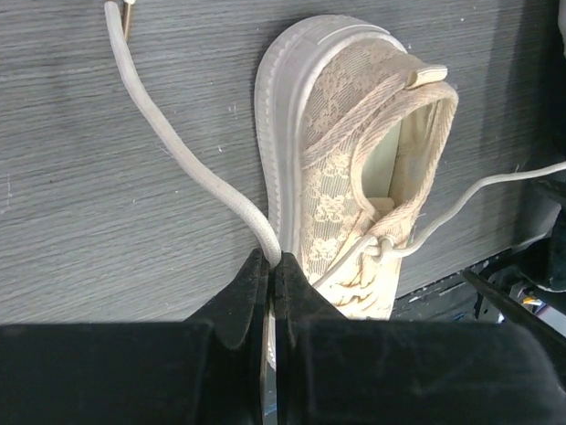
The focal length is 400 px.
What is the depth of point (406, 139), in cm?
18.9
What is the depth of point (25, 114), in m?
0.17
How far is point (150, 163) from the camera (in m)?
0.20
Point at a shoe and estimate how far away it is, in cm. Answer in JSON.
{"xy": [355, 104], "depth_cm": 16.3}
